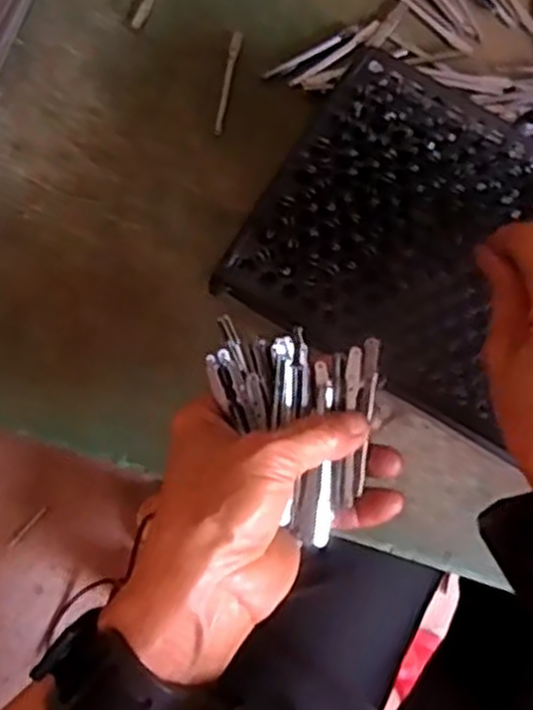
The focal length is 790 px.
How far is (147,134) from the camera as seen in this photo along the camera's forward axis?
18.03 inches

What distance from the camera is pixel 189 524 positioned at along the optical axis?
29.3 centimetres

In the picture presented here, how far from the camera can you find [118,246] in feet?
1.46

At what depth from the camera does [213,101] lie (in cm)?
46.0

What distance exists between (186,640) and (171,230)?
0.782ft

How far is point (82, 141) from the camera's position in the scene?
0.46 meters

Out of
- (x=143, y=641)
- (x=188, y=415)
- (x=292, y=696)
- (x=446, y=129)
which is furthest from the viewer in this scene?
(x=292, y=696)

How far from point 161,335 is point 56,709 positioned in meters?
0.20

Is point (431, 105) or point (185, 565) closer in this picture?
point (185, 565)

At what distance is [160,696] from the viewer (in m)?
0.29

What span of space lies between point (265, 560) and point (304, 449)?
4.4cm

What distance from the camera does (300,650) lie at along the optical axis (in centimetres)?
43.3

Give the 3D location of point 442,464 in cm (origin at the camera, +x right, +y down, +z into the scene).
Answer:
(9.5, 5.9, 43.3)

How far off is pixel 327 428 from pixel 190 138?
0.22 meters

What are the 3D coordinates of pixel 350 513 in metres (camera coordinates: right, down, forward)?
(0.036, 0.067, 0.343)

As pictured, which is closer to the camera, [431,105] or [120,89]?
[431,105]

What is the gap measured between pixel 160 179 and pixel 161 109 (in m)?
0.04

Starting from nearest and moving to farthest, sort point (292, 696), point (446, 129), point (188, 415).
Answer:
point (188, 415) < point (446, 129) < point (292, 696)

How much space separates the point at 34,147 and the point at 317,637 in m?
0.32

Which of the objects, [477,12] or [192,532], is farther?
[477,12]

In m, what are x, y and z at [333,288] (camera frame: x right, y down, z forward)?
(0.032, -0.032, 0.375)

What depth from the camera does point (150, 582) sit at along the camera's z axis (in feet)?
0.95

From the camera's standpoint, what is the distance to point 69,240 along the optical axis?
17.56 inches
